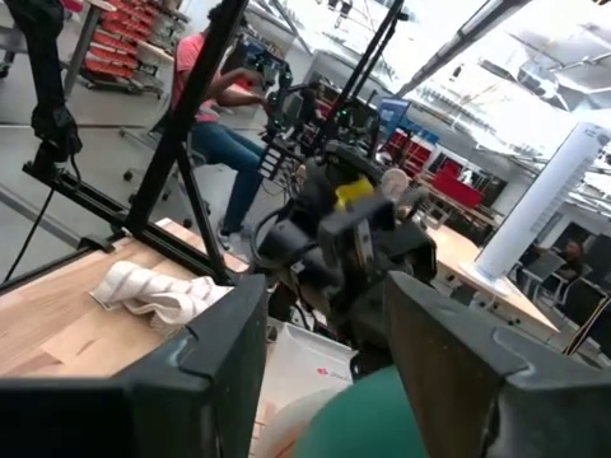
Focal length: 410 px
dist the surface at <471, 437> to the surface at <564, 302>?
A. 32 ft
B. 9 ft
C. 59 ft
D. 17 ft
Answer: D.
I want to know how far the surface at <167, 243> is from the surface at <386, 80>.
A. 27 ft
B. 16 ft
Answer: B.
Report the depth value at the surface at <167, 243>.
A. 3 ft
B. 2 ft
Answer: A.
